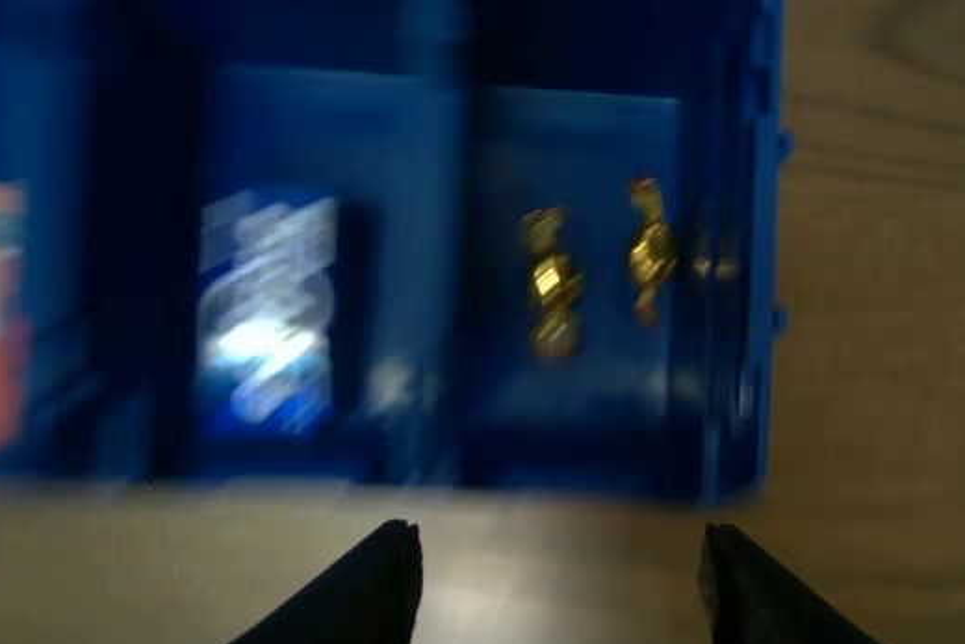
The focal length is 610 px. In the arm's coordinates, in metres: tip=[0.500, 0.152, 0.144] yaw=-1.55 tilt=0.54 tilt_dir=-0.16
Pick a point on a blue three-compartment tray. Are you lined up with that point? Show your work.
Blue three-compartment tray: at (277, 160)
Where the gripper would land: (531, 428)
Gap right in the picture ≈ -0.101 m
Gap up in the picture ≈ 0.101 m
Picture right, in the arm's axes = (cos(yaw), sin(yaw)) = (cos(-1.55), sin(-1.55)) = (0.021, -1.000)
Picture up, in the arm's axes = (-sin(yaw), cos(yaw)) = (1.000, 0.021)
Move = gap right × picture right + gap up × picture up = -0.101 × (0.021, -1.000) + 0.101 × (1.000, 0.021) = (0.099, 0.103) m
Goal = tip + move = (0.500, 0.152) + (0.099, 0.103) = (0.599, 0.255) m
Distance to move = √(0.099² + 0.103²) = 0.143 m
Lined up (within 0.02 m)? 0.143 ≥ 0.02, so no
